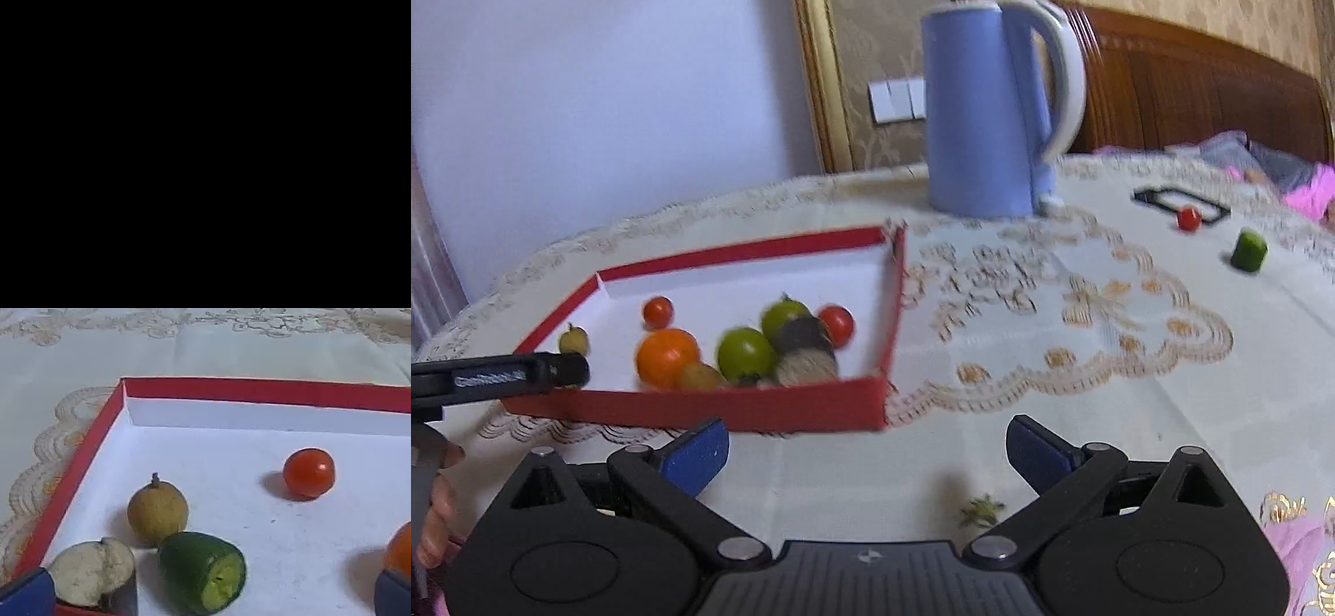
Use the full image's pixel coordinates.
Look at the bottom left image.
Quick check: width of the red cherry tomato @ column 308, row 472? 2.7 centimetres
Range to the longan @ column 156, row 512? 21.1 centimetres
Which of the red-rimmed white tray @ column 294, row 391 or the red cherry tomato @ column 308, row 472 is the shorter distance from the camera? the red cherry tomato
Distance between the longan @ column 156, row 512 and the red-rimmed white tray @ column 294, row 391 please 13.3 centimetres
